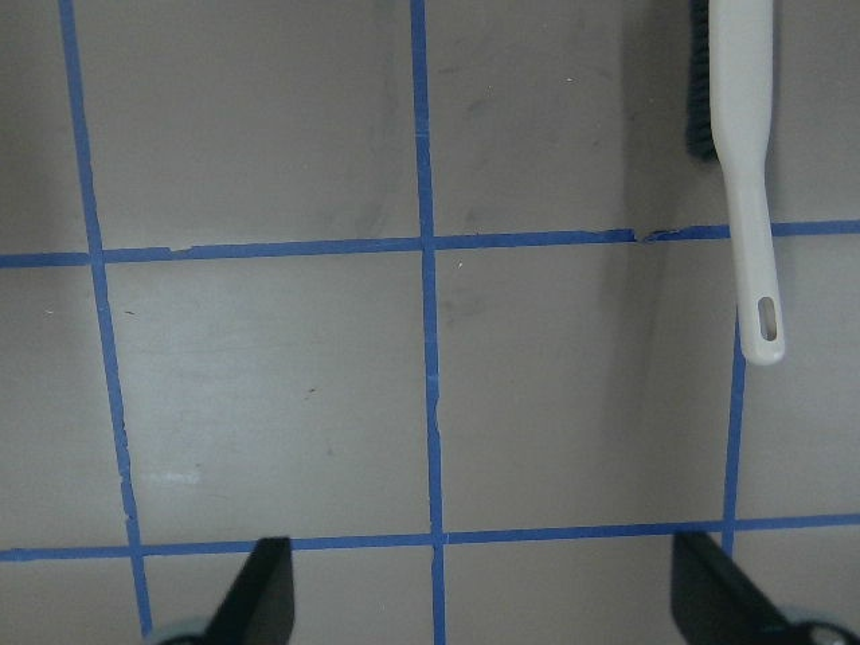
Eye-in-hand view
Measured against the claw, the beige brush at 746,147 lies right.
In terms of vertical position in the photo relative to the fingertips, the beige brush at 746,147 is further up.
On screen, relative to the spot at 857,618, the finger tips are higher.
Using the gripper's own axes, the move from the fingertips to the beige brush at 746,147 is 18.7 cm right, 14.8 cm up and 24.9 cm forward.
